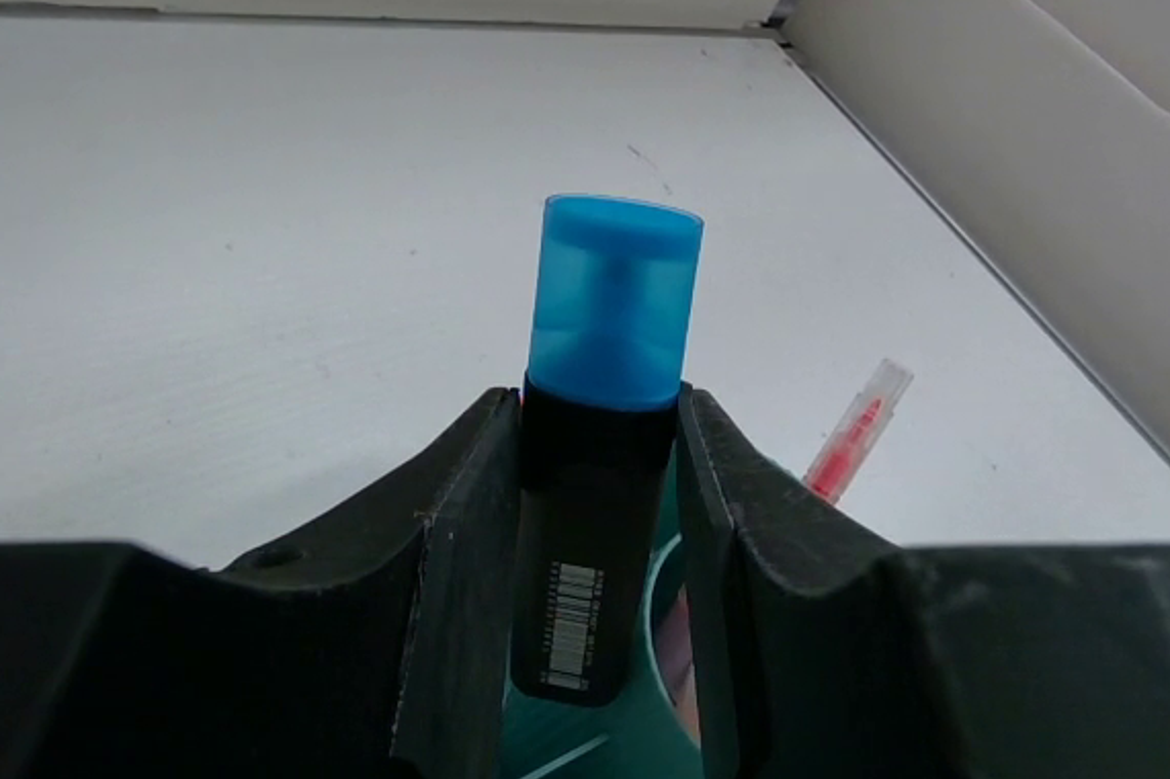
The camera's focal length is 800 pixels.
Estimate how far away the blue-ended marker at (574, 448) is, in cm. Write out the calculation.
Physical size ≈ 2.1 cm
Endpoints: (522, 442), (667, 460)
Size in the image = √((667 − 522)² + (460 − 442)²) = 146 px
Distance = focal length × physical size ÷ size in the image = 800 × 2.1 ÷ 146 = 11.5 cm
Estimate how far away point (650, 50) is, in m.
0.595
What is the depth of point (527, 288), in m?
0.381
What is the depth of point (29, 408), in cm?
24.8
